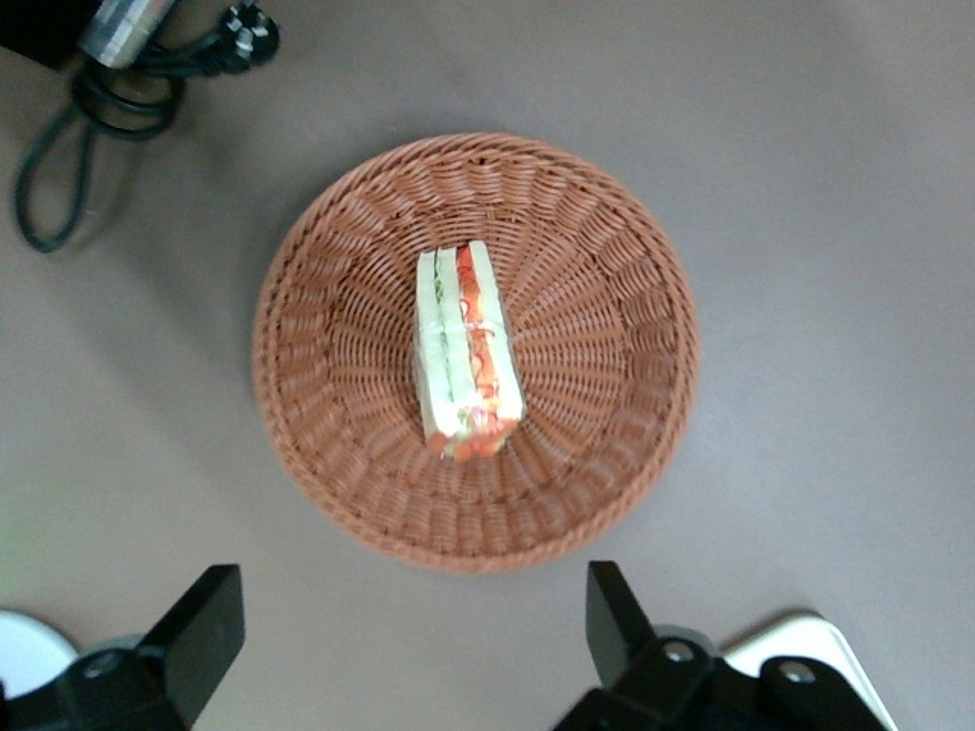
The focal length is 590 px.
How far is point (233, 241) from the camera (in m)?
0.424
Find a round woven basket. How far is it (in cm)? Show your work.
Location: (590, 277)
Endpoints: (253, 352), (696, 352)
Apparent size = 696 − 253 = 443 px
True size ≈ 29.0 cm
Depth = focal length × true size ÷ apparent size = 590 × 29.0 ÷ 443 = 38.6 cm
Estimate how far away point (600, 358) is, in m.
0.431
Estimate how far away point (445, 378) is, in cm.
34.4
